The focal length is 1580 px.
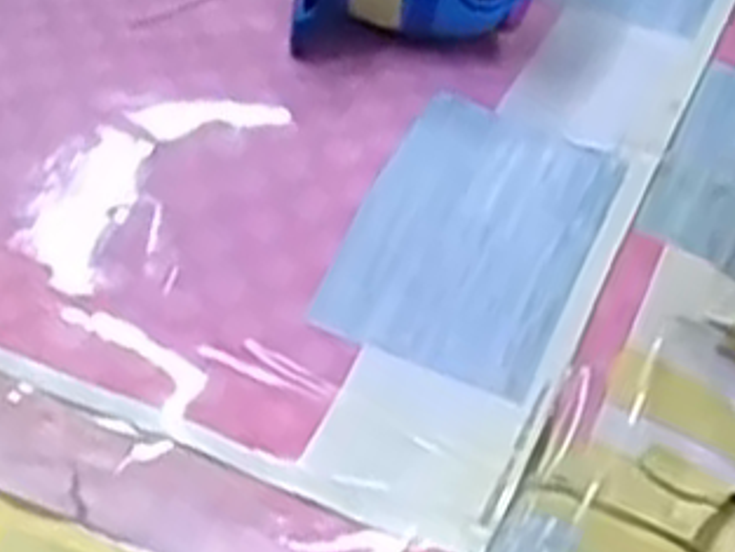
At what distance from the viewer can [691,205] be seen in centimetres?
49.9

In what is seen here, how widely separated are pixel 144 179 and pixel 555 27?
160mm

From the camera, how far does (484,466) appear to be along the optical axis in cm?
43.8

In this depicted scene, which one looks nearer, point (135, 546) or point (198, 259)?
point (135, 546)

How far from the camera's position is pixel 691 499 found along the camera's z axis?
445 mm

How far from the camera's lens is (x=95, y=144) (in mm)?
495

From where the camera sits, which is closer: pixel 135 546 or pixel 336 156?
pixel 135 546

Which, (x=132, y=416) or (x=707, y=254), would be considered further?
(x=707, y=254)

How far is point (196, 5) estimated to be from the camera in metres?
0.551

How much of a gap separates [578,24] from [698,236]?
0.324 ft

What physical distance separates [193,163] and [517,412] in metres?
0.128

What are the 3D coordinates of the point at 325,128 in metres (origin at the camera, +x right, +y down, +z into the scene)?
(-0.014, -0.047, 0.504)

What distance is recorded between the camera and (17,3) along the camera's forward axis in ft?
1.781

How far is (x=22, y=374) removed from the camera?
449 mm

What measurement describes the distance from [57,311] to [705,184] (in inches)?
8.17

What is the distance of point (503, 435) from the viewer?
44.6cm

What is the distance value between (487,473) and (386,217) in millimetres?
87

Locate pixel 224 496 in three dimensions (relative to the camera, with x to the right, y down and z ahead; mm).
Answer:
(-38, 59, 427)

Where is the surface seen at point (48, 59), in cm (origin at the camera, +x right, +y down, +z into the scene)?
(-10.5, -7.1, 51.7)

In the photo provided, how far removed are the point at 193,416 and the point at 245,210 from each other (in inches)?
2.83

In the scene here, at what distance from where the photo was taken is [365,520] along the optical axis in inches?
16.75
